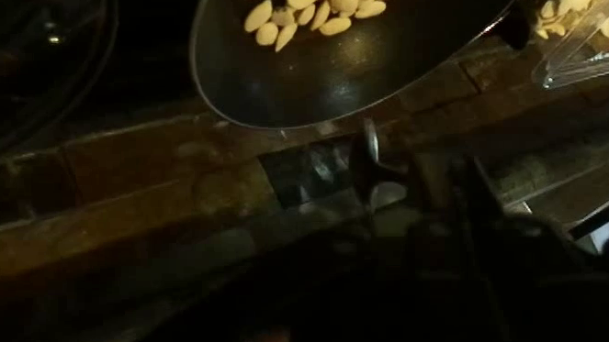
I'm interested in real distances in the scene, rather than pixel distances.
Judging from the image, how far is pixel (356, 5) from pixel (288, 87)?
5.7 centimetres
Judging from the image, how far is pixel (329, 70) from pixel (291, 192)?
16.5 centimetres
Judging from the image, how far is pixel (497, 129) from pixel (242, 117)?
38.0 centimetres
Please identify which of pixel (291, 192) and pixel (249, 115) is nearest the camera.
pixel (249, 115)
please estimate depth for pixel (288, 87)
36.4 centimetres
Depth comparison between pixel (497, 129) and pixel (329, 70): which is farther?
pixel (497, 129)
